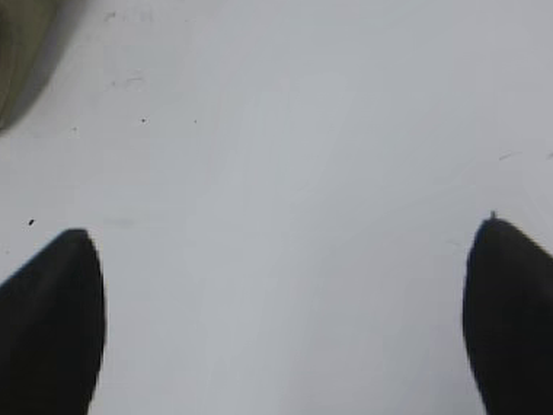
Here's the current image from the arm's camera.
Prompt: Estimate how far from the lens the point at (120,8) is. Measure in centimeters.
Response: 43.0 cm

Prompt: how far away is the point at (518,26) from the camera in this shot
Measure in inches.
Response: 16.1 in

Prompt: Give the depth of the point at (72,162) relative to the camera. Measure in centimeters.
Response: 37.8 cm

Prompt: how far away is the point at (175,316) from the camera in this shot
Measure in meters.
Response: 0.335 m

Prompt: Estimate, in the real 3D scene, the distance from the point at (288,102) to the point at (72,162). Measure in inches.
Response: 4.7 in

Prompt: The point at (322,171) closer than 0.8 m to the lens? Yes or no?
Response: yes

